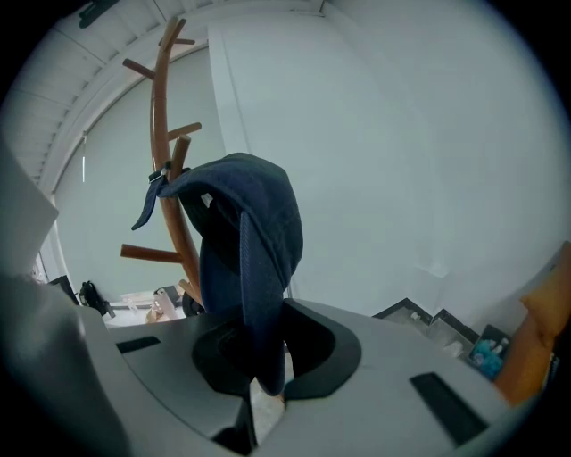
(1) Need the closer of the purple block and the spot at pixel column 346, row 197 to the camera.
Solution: No purple block visible.
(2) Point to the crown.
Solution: column 245, row 214
